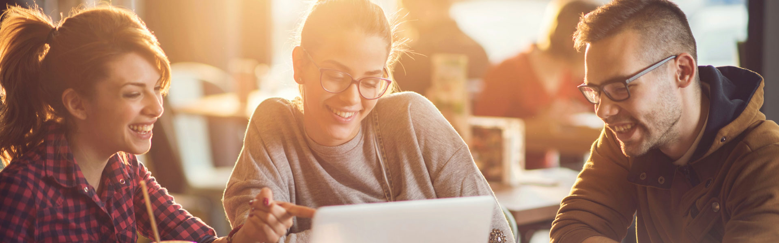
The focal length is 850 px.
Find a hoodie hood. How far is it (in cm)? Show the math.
Position in the image: (728, 103)
Opposite edges: (696, 159), (742, 69)
Apparent size = √((742 - 696)² + (159 - 69)²) = 101 px
Physical size ≈ 15.3 cm
Distance = focal length × physical size / apparent size = 850 × 15.3 / 101 = 128.8 cm
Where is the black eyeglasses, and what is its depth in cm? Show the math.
Position in the image: (616, 86)
Opposite edges: (585, 97), (675, 57)
Apparent size = √((675 - 585)² + (97 - 57)²) = 98 px
Physical size ≈ 15.1 cm
Distance = focal length × physical size / apparent size = 850 × 15.1 / 98 = 131.0 cm
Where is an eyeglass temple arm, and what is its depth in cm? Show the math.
Position in the image: (649, 69)
Opposite edges: (625, 82), (675, 55)
Apparent size = √((675 - 625)² + (82 - 55)²) = 57 px
Physical size ≈ 8.5 cm
Distance = focal length × physical size / apparent size = 850 × 8.5 / 57 = 126.8 cm
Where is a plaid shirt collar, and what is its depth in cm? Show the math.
Position in the image: (68, 164)
Opposite edges: (41, 147), (128, 177)
Apparent size = √((128 - 41)² + (177 - 147)²) = 92 px
Physical size ≈ 13.2 cm
Distance = focal length × physical size / apparent size = 850 × 13.2 / 92 = 122.0 cm
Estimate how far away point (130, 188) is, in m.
1.302
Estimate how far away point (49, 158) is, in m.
1.204
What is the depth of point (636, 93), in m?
1.274
